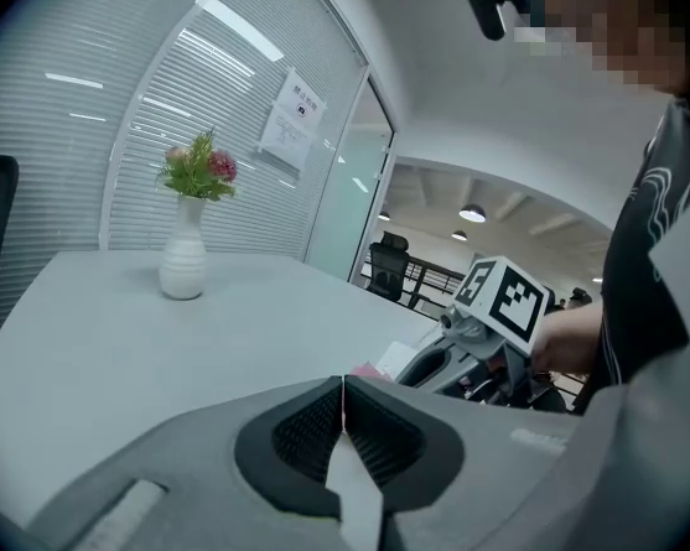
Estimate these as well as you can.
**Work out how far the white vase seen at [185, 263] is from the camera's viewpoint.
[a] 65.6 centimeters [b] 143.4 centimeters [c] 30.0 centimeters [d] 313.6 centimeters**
[c]

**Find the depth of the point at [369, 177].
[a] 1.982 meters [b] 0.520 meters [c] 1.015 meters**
[a]

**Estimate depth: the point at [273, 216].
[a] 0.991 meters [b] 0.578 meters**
[a]

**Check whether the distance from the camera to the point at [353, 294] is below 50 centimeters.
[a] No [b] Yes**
[a]

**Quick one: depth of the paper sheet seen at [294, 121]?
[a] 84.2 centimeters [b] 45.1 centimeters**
[a]

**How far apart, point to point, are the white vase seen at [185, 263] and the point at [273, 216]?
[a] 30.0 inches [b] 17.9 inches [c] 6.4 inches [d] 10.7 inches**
[a]

